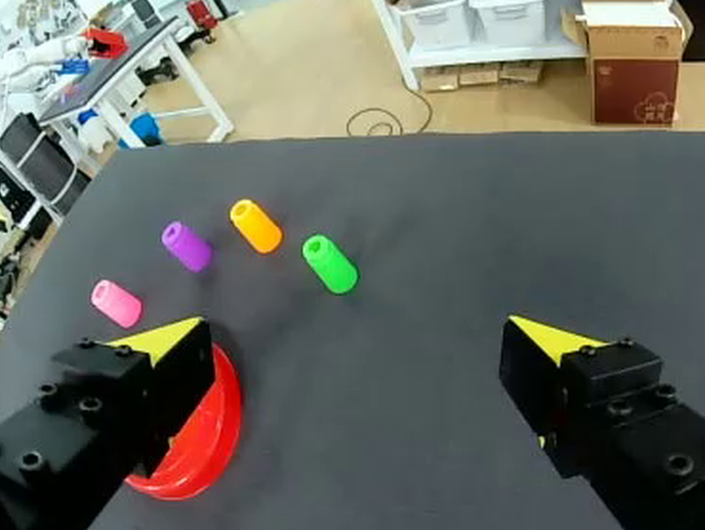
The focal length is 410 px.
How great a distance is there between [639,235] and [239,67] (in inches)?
121.14

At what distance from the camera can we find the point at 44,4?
8.710 ft

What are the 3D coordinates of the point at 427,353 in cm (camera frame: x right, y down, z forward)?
(5.5, 6.8, 29.7)

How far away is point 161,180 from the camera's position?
24.62 inches

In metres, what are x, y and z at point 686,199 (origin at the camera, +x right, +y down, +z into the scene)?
(0.282, -0.039, 0.252)

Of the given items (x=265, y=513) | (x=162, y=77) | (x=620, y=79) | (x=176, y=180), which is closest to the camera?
(x=265, y=513)

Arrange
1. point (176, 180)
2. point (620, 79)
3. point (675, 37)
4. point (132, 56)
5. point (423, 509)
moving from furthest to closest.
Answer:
point (132, 56) → point (620, 79) → point (675, 37) → point (176, 180) → point (423, 509)

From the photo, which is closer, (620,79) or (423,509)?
(423,509)

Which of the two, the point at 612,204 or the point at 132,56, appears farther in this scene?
the point at 132,56

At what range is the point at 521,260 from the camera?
30.1 centimetres

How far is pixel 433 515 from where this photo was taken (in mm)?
229

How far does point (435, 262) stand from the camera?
1.100ft

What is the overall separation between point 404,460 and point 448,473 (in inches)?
1.28

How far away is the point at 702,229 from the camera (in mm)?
234

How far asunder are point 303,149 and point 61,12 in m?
4.612

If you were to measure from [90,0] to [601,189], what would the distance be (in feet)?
17.066

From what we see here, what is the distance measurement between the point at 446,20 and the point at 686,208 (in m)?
1.518

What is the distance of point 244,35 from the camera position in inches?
125.04

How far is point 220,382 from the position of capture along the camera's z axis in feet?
1.081

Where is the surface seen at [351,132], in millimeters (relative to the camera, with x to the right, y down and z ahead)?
(-6, -590, 1737)

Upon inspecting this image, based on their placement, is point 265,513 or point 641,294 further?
point 265,513

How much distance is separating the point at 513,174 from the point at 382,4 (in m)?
1.441

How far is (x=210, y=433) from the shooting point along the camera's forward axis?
0.302m
